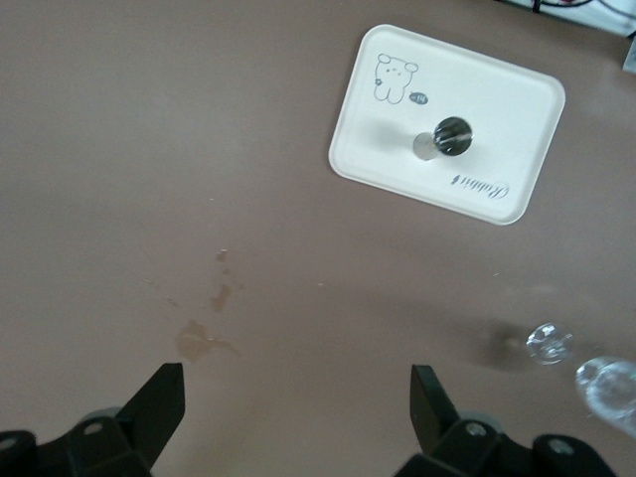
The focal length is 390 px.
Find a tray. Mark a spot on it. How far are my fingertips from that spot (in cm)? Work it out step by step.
Where the fingertips would meet: at (296, 388), depth ≈ 16.4 cm
Tray: at (517, 110), depth ≈ 56.3 cm
Ahead = object depth − fingertip depth = 56.3 − 16.4 = 39.9 cm
Right of the fingertips ≈ 29.9 cm
Down from the fingertips ≈ -25.7 cm
Distance = √(ahead² + right² + down²) = √(39.9² + 29.9² + (-25.7)²) = 56.1 cm
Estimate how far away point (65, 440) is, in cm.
10.2
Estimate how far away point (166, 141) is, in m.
0.572
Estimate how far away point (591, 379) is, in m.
0.484
